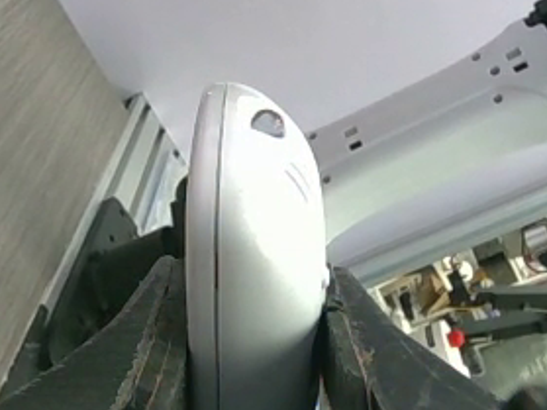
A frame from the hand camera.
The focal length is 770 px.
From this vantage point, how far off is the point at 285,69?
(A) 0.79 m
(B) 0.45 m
A
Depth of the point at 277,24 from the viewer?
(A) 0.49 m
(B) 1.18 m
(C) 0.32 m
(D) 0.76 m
D
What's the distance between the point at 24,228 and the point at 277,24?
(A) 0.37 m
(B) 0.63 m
A
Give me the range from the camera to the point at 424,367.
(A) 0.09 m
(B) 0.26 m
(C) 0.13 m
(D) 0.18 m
A
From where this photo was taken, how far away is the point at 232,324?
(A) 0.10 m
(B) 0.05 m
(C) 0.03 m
A
